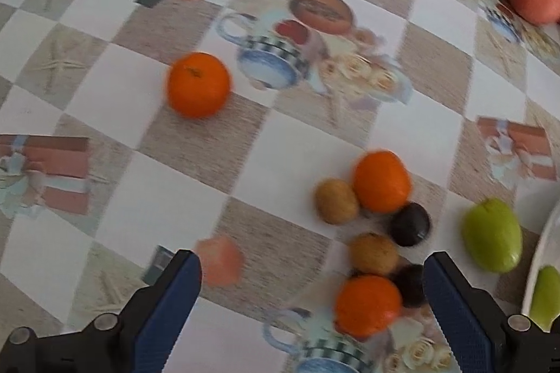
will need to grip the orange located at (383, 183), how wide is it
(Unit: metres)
The orange located at (383, 183): about 0.031 metres.

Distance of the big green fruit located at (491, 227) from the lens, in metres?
0.181 metres or so.

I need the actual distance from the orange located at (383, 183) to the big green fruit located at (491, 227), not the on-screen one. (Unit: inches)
Roughly 3.1 inches in a straight line.

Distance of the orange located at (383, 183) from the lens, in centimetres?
17.7 centimetres or so.

